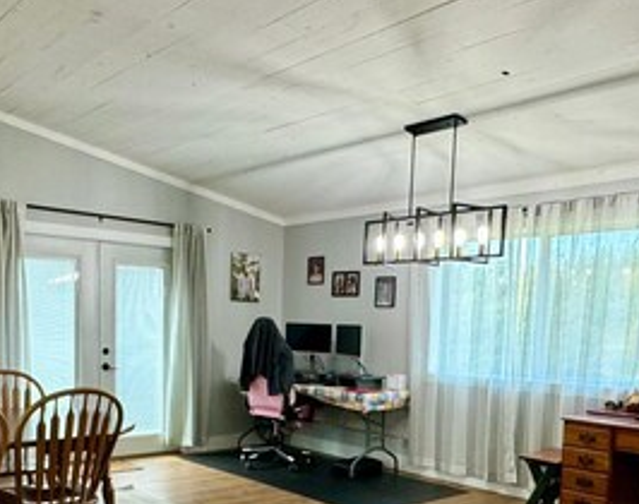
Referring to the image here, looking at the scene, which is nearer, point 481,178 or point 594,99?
point 594,99

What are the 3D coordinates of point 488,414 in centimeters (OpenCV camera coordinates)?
(128, 133, 547)

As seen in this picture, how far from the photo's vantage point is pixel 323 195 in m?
6.34

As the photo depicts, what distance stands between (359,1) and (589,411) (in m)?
3.23

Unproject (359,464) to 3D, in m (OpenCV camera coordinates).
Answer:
(0.32, 1.88, 5.70)

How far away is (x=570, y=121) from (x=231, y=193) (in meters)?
3.12

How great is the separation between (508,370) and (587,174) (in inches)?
59.6

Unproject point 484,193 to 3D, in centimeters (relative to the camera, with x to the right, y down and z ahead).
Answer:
(123, -41, 578)

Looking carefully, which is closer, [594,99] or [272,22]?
[272,22]

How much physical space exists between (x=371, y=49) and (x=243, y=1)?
739 mm

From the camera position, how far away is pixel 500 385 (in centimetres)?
546

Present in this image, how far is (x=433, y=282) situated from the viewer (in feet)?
19.4

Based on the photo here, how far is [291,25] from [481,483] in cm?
389

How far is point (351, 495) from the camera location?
4915mm

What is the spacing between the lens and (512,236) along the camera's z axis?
5517 millimetres

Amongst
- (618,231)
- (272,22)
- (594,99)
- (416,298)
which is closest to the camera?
(272,22)

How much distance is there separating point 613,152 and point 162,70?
2.98 meters

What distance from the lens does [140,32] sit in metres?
3.64

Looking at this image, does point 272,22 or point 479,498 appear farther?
point 479,498

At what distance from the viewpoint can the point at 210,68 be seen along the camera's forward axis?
159 inches

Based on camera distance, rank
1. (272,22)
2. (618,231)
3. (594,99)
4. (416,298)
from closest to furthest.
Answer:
(272,22) → (594,99) → (618,231) → (416,298)

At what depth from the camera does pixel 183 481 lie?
495 centimetres

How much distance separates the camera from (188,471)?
5302 mm
